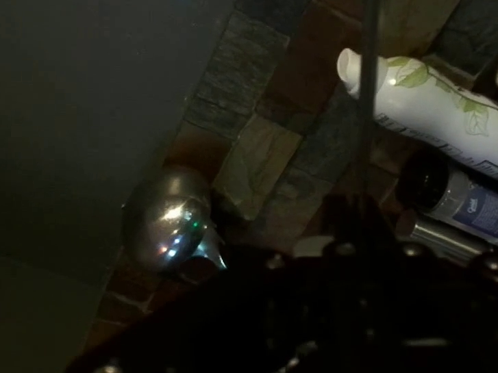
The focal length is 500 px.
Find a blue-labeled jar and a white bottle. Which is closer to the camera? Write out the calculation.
Blue-labeled jar: at (481, 209), depth ≈ 40.0 cm
White bottle: at (479, 123), depth ≈ 35.5 cm
Comparison: 35.5 < 40.0
Closer: white bottle
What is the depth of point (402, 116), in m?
0.348
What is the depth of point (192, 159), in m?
0.437
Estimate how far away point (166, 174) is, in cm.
40.3
